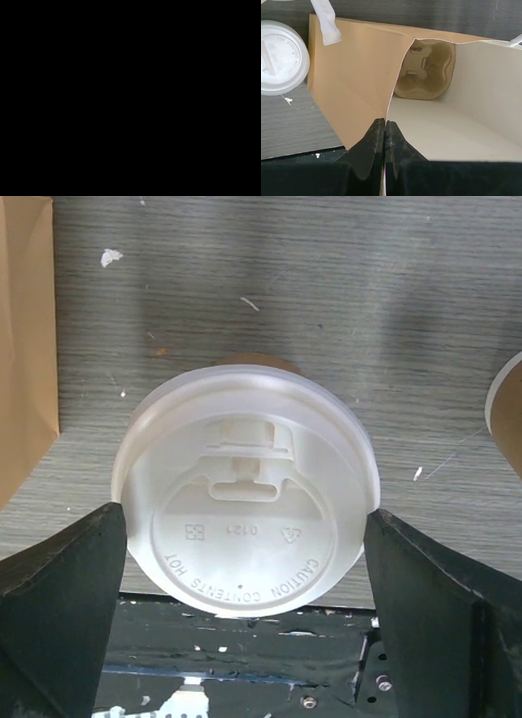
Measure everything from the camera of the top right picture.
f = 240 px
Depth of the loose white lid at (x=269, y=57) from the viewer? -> 303 mm.
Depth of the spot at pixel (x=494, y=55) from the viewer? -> 304 mm.
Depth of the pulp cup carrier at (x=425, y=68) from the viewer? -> 386 mm.
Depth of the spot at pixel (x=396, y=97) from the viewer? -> 390 mm.
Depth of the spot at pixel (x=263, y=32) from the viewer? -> 289 mm.
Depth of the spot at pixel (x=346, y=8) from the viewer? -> 362 mm.
